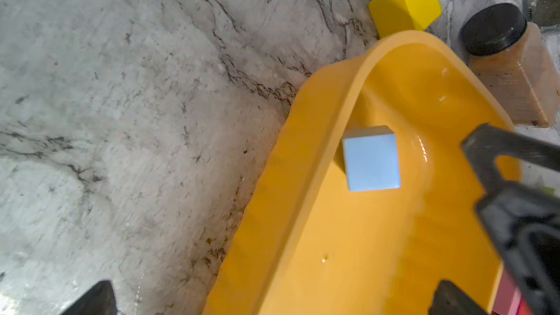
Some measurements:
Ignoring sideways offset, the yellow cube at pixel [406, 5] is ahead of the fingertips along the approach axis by 143 millimetres.
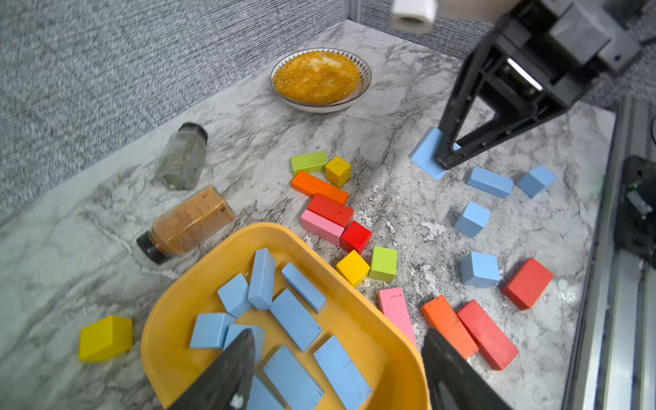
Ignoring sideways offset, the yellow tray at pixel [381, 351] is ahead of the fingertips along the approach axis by 91 millimetres.
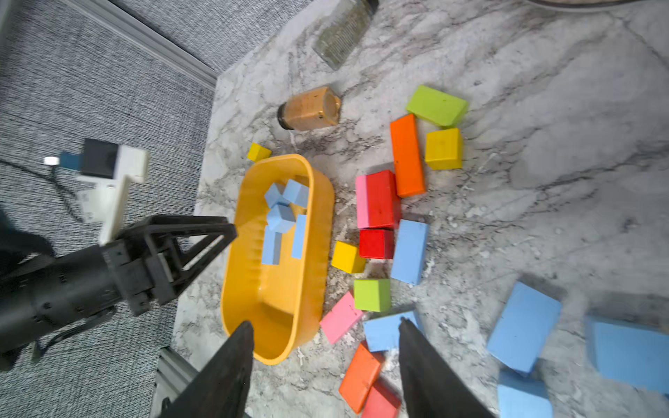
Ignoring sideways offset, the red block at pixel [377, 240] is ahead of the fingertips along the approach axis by 154 millimetres.
